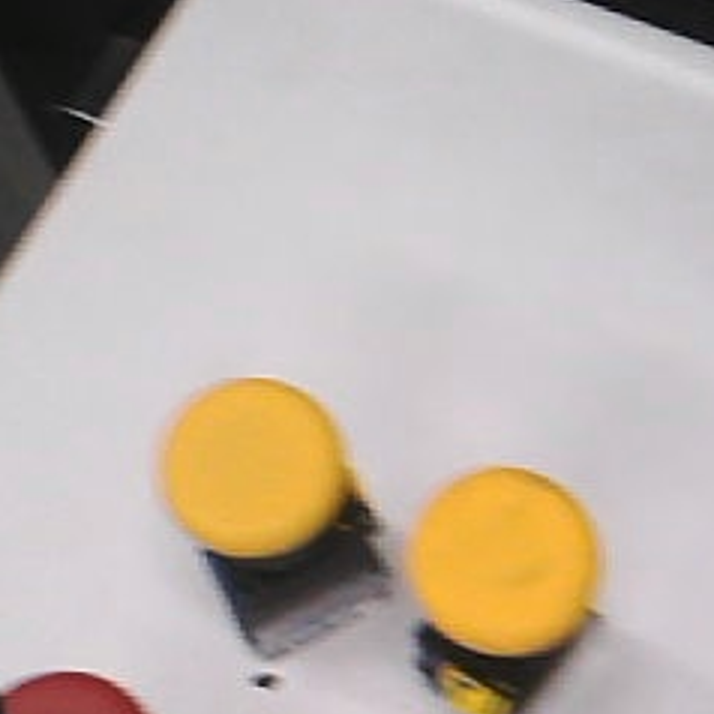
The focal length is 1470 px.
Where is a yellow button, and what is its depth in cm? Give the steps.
Pixel: (505, 553)
Endpoints: (409, 562), (601, 562)
Span in pixels = 601 - 409 = 192 px
Physical span ≈ 3.7 cm
Distance from the camera = focal length × physical span / span in pixels = 1470 × 3.7 / 192 = 28.3 cm
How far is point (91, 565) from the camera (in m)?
0.363
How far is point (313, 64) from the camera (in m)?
0.427
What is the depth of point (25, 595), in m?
0.360
